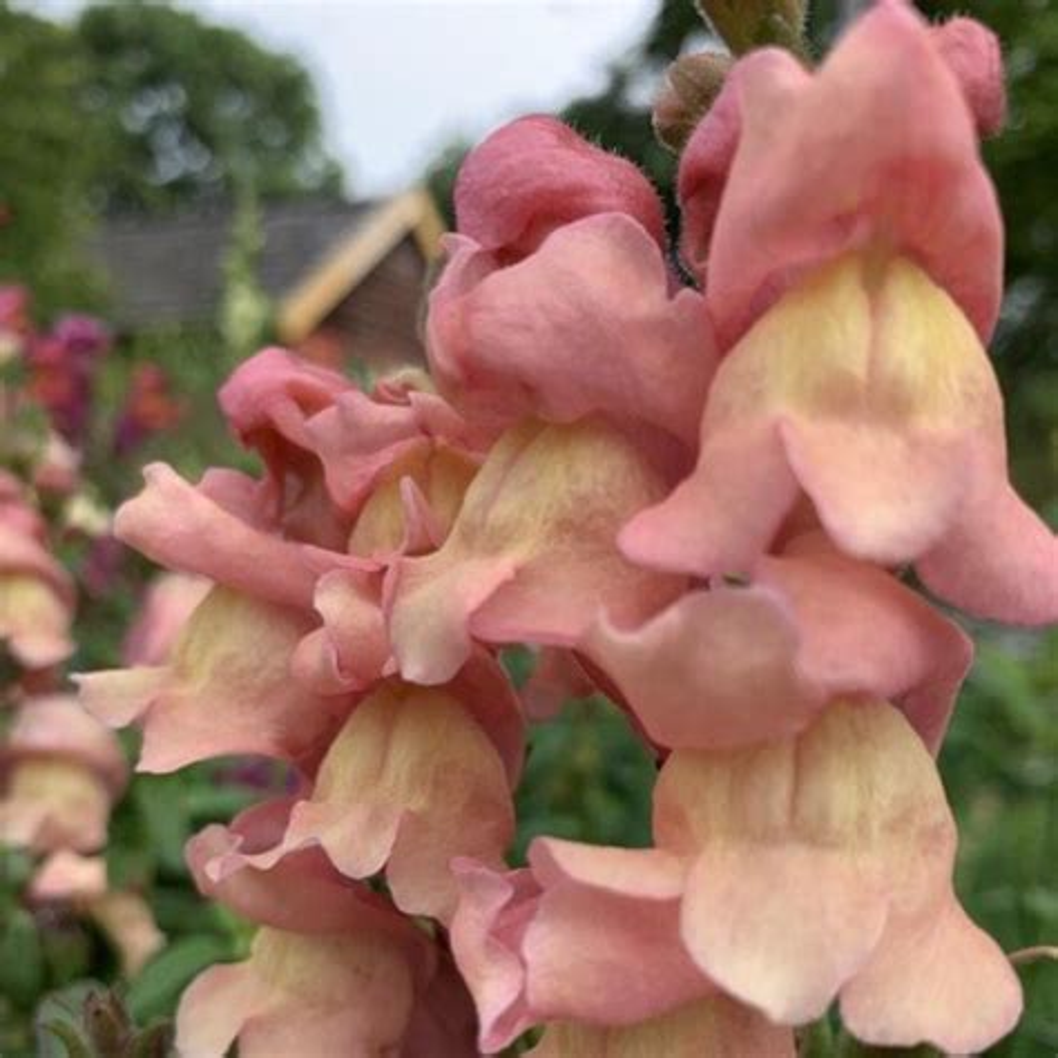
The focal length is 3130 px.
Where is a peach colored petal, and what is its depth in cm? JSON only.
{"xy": [784, 652], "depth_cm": 26.7}
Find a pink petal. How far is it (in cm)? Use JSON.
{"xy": [804, 853], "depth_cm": 27.5}
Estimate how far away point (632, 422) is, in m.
0.293
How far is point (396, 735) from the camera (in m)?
0.319
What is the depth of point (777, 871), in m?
0.274
